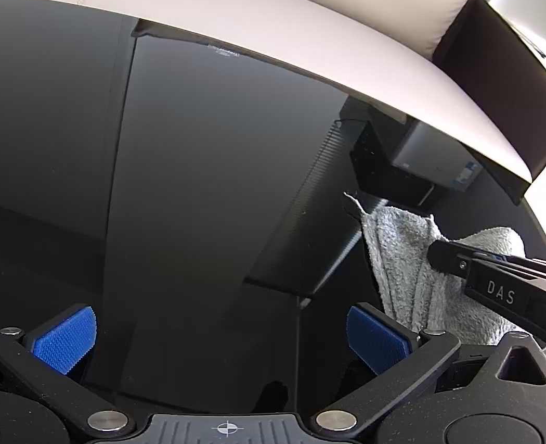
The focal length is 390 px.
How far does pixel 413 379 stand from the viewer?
74 millimetres

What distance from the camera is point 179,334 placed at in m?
0.169

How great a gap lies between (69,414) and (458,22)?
1467 millimetres

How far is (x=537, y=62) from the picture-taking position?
80.1cm

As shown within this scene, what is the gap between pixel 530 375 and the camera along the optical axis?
2.95 inches

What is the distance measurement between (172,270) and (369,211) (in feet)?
0.537

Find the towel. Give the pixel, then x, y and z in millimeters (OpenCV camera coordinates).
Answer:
(403, 261), at (88, 26, 249)

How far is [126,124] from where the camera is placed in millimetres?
257

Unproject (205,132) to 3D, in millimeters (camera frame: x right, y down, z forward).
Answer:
(-50, -67, 282)

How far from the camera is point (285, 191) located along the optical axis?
0.269 metres

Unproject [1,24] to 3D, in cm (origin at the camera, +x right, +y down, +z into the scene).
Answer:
(-28.6, -21.5, 30.0)

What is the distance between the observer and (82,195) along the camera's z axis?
7.90 inches

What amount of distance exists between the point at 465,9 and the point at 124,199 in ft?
4.502

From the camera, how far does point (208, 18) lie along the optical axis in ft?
1.822

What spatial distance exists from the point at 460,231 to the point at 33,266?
336 millimetres

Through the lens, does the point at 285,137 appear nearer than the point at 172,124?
No

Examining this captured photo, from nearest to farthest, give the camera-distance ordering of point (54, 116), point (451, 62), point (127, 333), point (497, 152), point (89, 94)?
1. point (127, 333)
2. point (54, 116)
3. point (89, 94)
4. point (497, 152)
5. point (451, 62)

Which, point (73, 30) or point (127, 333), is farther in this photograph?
point (73, 30)
